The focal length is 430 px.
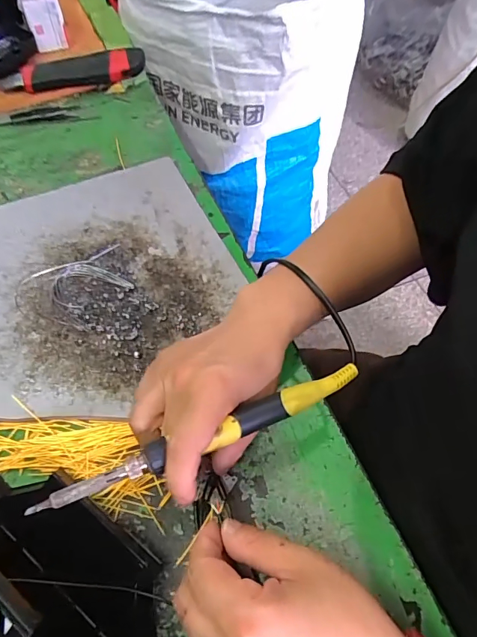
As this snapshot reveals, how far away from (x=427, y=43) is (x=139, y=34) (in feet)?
4.92

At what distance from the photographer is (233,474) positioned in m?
0.29

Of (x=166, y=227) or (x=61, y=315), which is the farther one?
(x=166, y=227)

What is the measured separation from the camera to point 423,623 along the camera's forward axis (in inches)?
9.53

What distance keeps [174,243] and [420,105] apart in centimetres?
143.1

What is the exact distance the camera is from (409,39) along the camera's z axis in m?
1.76

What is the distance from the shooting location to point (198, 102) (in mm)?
628

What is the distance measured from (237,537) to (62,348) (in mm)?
206

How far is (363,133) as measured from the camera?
175.3 centimetres

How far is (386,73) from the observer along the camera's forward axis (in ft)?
6.09

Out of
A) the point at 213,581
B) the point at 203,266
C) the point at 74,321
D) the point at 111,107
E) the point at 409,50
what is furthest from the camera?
the point at 409,50

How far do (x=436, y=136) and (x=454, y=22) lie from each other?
138.1 centimetres

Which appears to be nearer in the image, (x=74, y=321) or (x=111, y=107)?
(x=74, y=321)

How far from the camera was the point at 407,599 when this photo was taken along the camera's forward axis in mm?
248

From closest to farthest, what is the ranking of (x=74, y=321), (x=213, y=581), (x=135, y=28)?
(x=213, y=581)
(x=74, y=321)
(x=135, y=28)

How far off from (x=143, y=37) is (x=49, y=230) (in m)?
0.35

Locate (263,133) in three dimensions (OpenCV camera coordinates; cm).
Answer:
(3.6, -26.4, 67.6)

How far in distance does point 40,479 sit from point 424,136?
36.4 cm

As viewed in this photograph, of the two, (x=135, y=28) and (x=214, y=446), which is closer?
(x=214, y=446)

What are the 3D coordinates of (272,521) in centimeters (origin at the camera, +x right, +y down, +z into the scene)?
(2.4, 13.9, 27.5)

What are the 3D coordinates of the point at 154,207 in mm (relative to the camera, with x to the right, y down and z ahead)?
(-81, -103, 431)

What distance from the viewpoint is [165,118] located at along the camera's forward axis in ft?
1.75

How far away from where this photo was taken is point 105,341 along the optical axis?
1.121 feet
